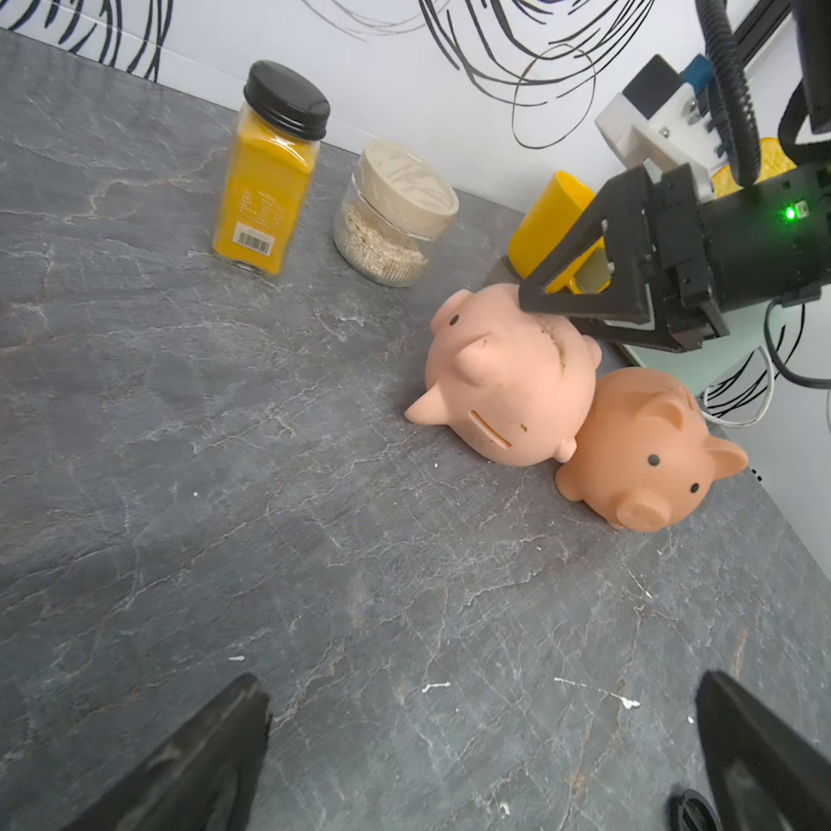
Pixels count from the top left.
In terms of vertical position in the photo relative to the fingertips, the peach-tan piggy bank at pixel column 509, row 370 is further up.
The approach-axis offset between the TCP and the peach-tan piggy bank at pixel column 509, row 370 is 0.190 m.
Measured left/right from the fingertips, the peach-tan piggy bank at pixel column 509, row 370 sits 0.017 m to the right.
